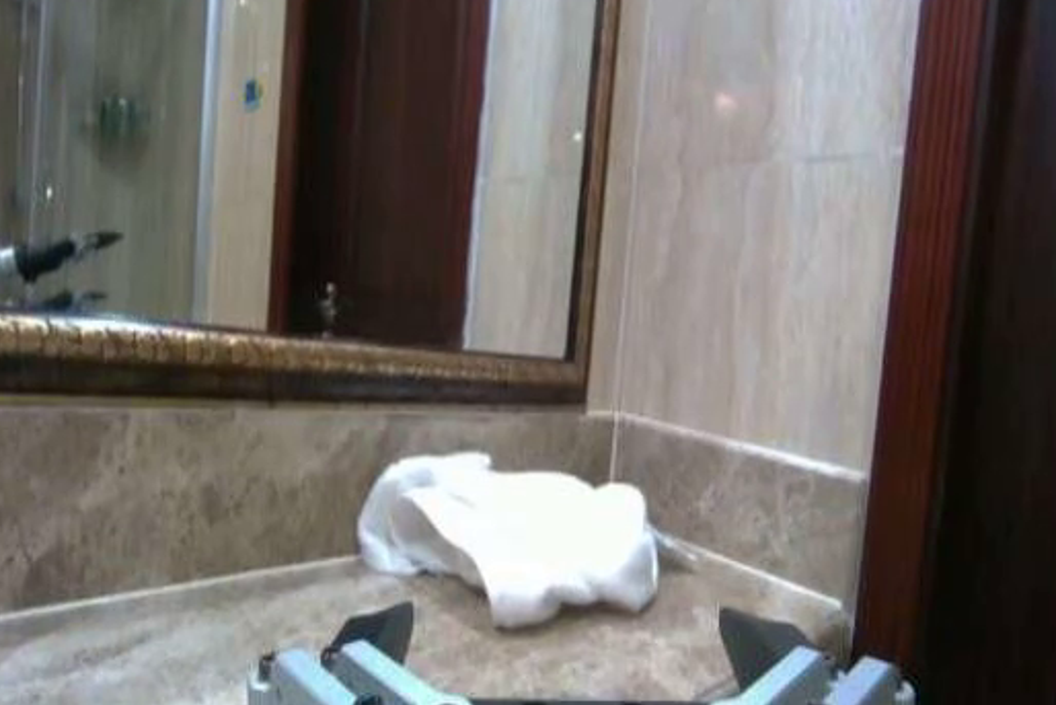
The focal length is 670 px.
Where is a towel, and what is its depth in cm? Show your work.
Pixel: (551, 541)
Endpoints: (362, 512), (657, 576)
Apparent span = √((657 - 362)² + (576 - 512)²) = 302 px
Actual span ≈ 31.9 cm
Depth = focal length · actual span / apparent span = 670 · 31.9 / 302 = 70.8 cm
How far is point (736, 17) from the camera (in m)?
0.925
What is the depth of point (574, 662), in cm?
57.3
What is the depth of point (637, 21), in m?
1.029
